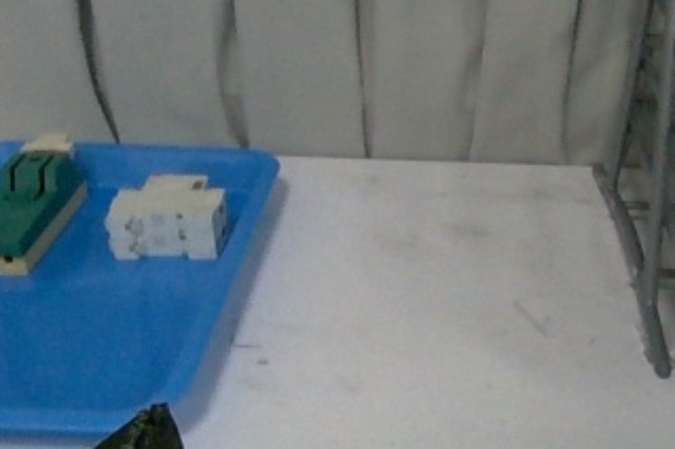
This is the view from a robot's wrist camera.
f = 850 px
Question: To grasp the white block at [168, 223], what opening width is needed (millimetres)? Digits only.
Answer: 84

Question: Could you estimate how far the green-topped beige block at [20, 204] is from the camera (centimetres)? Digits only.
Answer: 62.0

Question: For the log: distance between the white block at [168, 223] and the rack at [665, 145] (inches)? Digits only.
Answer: 13.5

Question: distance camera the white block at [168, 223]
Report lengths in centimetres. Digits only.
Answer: 59.6

